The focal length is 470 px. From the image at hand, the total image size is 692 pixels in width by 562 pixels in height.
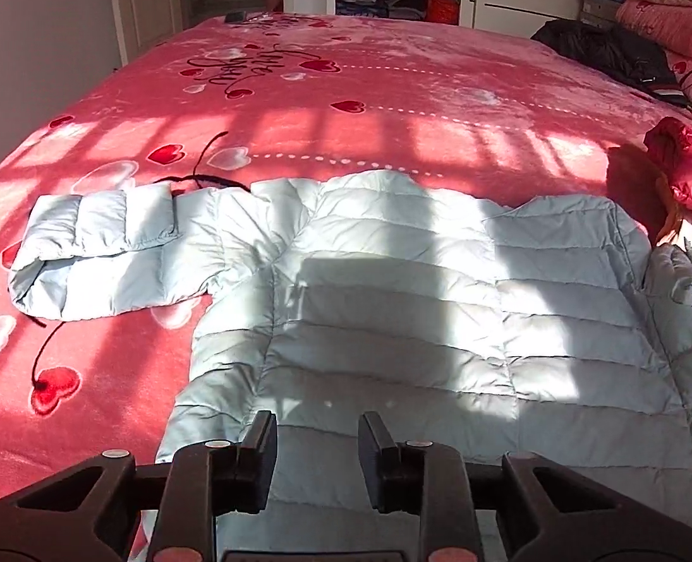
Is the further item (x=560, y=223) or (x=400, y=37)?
(x=400, y=37)

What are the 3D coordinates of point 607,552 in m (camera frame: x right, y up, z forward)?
(0.040, -0.040, 0.054)

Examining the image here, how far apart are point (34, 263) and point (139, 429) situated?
0.575 ft

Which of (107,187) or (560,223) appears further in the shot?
(107,187)

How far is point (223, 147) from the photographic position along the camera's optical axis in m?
0.556

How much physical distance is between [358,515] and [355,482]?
1.9 centimetres

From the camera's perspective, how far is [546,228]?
374 millimetres

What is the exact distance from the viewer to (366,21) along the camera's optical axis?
4.358ft

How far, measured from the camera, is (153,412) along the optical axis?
0.273 metres

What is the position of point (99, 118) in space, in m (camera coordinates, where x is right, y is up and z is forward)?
(-0.387, 0.266, 0.647)

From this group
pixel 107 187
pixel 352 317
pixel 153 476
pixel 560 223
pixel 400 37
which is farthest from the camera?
pixel 400 37

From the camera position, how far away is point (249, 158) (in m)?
0.531

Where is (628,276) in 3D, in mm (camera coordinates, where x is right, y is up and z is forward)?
(237, 7, 344)

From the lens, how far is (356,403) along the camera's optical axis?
0.849ft

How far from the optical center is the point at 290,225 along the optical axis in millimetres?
363

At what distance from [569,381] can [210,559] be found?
0.887ft

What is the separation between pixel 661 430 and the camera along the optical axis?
0.243 meters

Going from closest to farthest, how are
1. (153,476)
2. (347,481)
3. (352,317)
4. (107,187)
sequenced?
(153,476), (347,481), (352,317), (107,187)

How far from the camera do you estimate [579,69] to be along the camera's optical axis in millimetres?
1119

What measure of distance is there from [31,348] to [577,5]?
8.956 ft

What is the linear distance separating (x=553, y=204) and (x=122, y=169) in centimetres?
48.0

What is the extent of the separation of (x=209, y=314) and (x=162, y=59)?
0.839 m

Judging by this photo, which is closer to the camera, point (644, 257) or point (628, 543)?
point (628, 543)
